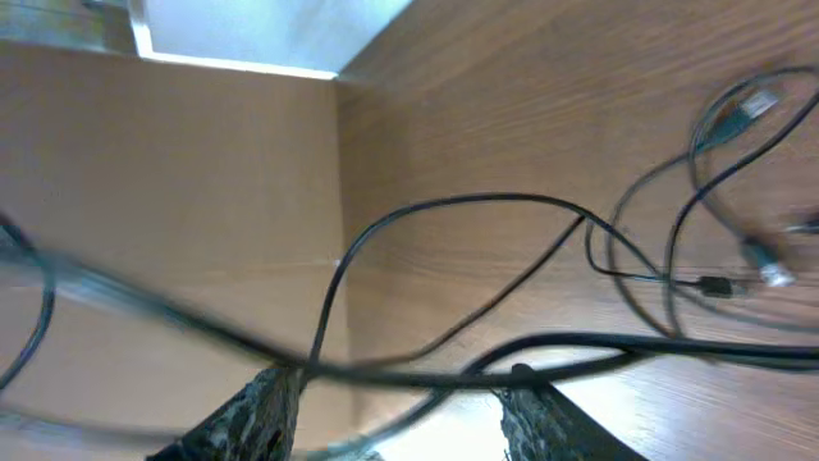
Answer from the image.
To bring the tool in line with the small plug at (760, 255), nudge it right.
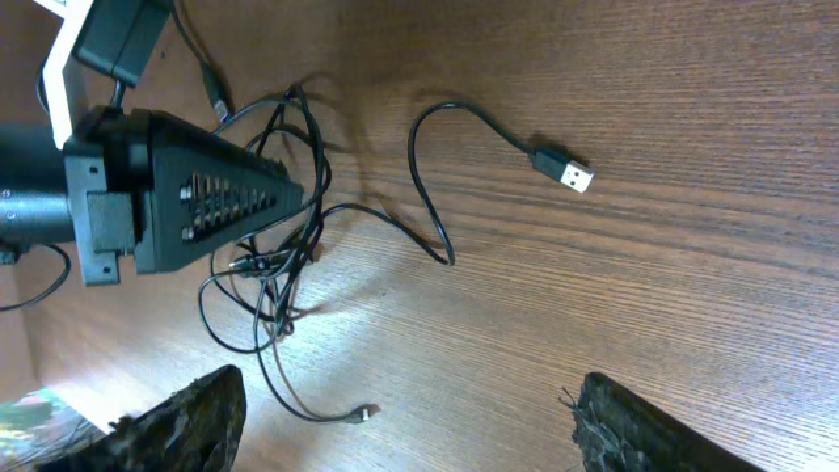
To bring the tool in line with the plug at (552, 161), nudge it right.
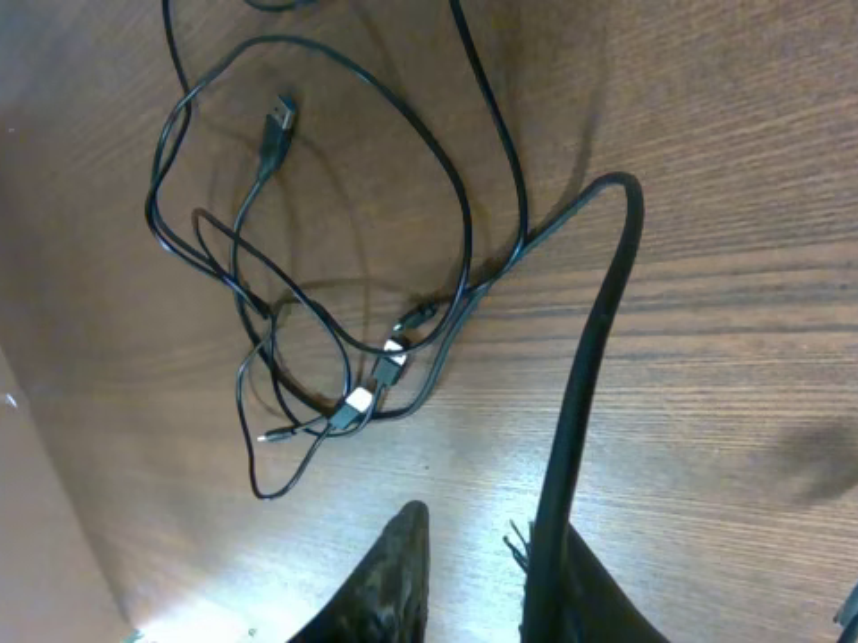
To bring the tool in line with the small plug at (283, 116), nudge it left.
